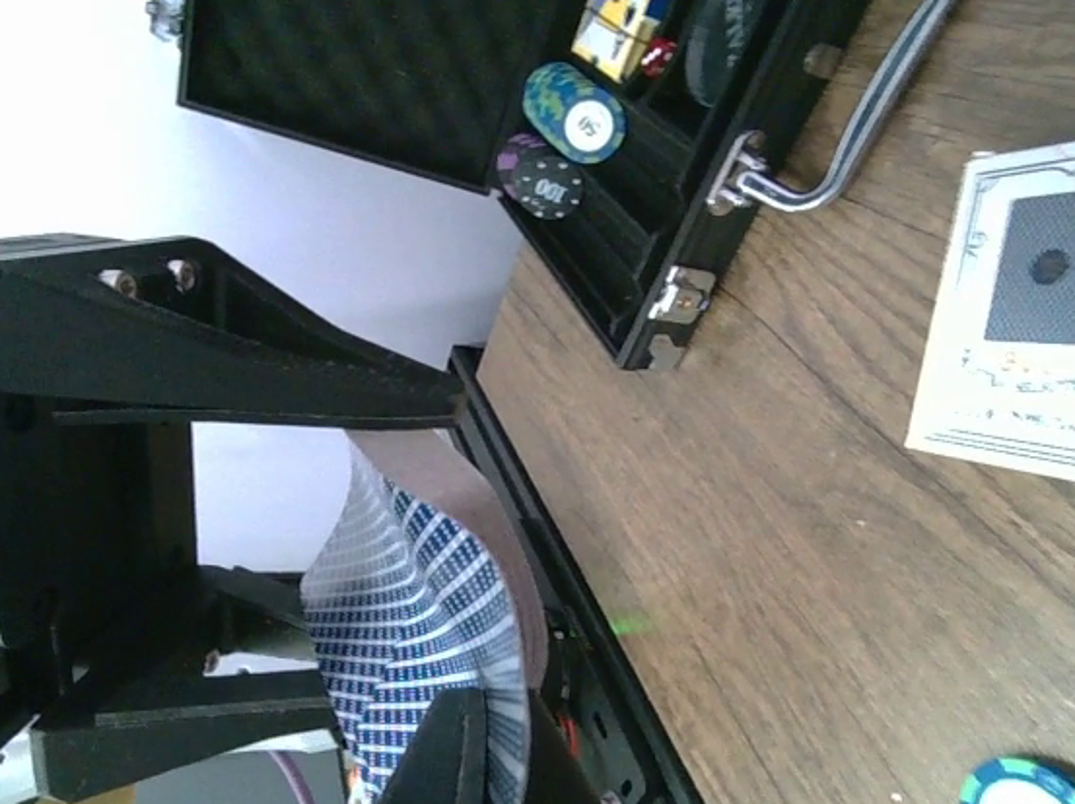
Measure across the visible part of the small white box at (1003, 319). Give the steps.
True size ≈ 9.0 cm
Opposite edges: (1003, 156), (1003, 467)
Size in pixels = 467 − 156 = 311 px
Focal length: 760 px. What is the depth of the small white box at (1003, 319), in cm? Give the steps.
Depth = focal length × true size ÷ size in pixels = 760 × 9.0 ÷ 311 = 22.0 cm
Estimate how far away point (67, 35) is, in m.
0.45
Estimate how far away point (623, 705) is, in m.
0.40
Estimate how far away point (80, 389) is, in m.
0.12
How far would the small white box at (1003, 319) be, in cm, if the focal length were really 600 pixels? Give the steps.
Depth = focal length × true size ÷ size in pixels = 600 × 9.0 ÷ 311 = 17.4 cm
